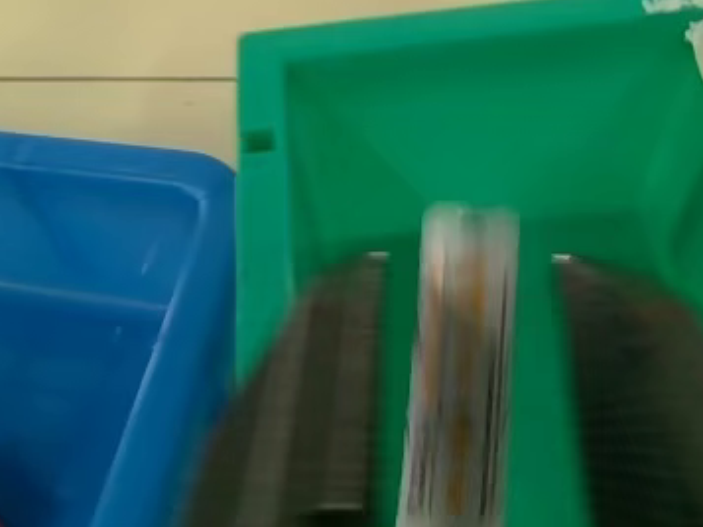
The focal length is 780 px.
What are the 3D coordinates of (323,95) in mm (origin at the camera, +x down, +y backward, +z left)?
(-39, -177, 6)

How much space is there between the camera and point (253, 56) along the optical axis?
171 mm

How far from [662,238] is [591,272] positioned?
13.6 centimetres

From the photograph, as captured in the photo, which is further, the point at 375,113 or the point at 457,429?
the point at 375,113

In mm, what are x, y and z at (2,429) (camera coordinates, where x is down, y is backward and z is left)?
(42, -199, 89)

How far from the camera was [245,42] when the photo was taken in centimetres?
17.3

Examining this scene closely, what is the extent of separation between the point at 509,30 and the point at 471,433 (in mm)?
98

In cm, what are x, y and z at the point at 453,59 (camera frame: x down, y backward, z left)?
(-4.6, -17.4, -2.3)

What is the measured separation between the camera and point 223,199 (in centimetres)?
17.3

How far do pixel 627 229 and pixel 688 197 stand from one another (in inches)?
1.07

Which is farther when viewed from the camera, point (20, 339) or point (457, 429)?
point (20, 339)

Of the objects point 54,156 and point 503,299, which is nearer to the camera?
point 503,299

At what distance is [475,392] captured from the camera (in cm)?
11.3

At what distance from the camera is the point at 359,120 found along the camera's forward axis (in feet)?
0.603

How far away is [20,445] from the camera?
19.6cm

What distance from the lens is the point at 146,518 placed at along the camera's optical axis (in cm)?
14.2

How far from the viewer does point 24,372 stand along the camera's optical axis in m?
0.207

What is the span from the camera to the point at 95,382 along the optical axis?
20.2 centimetres

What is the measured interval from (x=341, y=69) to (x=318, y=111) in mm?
11

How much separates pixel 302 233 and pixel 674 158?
10.1 cm
